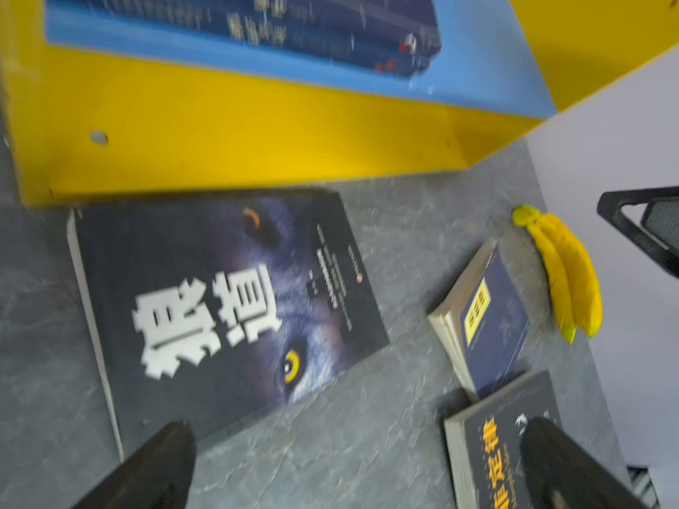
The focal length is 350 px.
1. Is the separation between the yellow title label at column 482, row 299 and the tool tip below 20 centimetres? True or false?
False
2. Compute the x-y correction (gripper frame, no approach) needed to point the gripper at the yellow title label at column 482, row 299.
16.8 centimetres right, then 16.7 centimetres down
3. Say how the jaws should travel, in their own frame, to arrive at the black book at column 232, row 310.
7.9 centimetres left, then 6.0 centimetres down, then 13.6 centimetres forward
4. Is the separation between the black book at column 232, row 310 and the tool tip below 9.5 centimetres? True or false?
False
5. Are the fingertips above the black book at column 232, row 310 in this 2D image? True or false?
False
